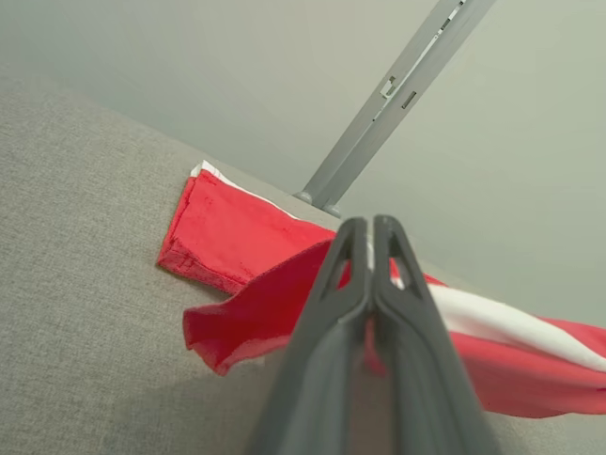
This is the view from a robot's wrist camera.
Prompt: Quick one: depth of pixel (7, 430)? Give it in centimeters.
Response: Roughly 20.3 cm from the viewpoint.

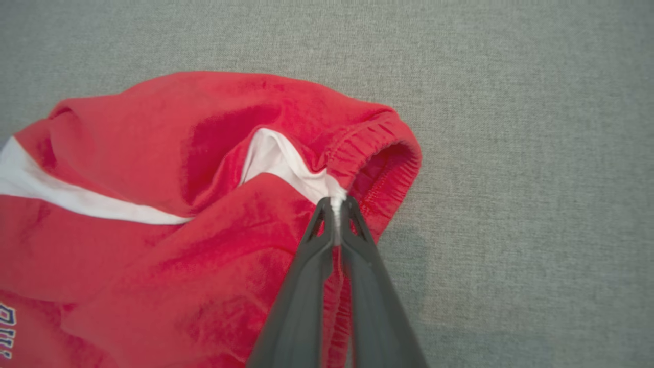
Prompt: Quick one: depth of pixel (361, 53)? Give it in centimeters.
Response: Roughly 15.5 cm from the viewpoint.

